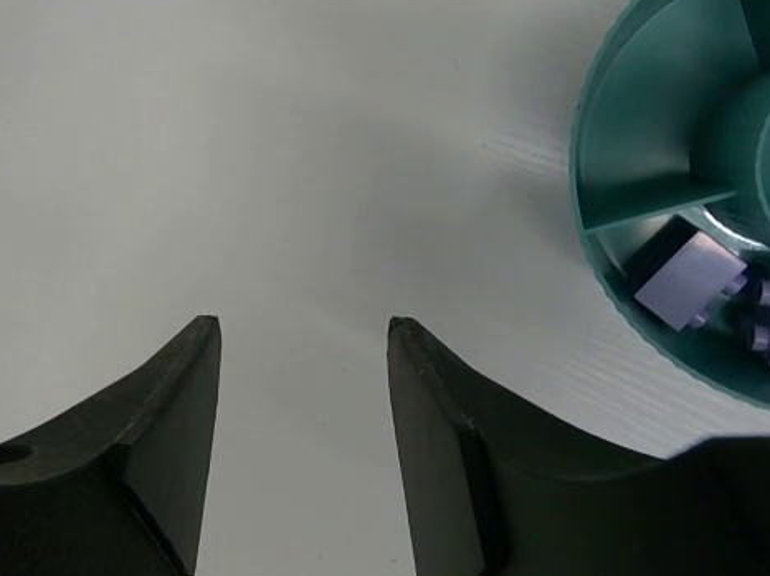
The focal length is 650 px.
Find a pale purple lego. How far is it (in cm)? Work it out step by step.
Position in the image: (701, 274)
Opposite edges: (660, 318), (728, 250)
Size in pixels = sqrt((728 - 660)^2 + (318 - 250)^2) = 96 px
True size: about 3.1 cm
Depth = focal length * true size / size in pixels = 650 * 3.1 / 96 = 21.0 cm
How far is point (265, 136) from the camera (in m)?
0.335
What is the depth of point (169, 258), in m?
0.365
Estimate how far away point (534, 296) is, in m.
0.295
